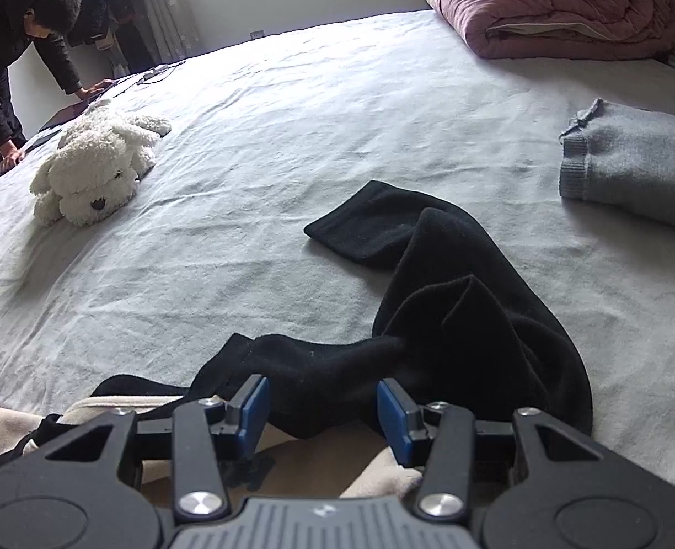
At what distance from the camera does the point at x=340, y=143 appear, in meters? A rough figure will do. Format: JSON -> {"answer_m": 0.47}
Range to the point at x=368, y=213, in meters? A rough figure will do. Format: JSON -> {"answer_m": 0.34}
Give a pixel on a folded grey garment, and its distance along the optical axis in meters. Format: JSON -> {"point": [659, 174], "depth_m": 0.25}
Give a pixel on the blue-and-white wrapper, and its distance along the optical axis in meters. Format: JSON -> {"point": null, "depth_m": null}
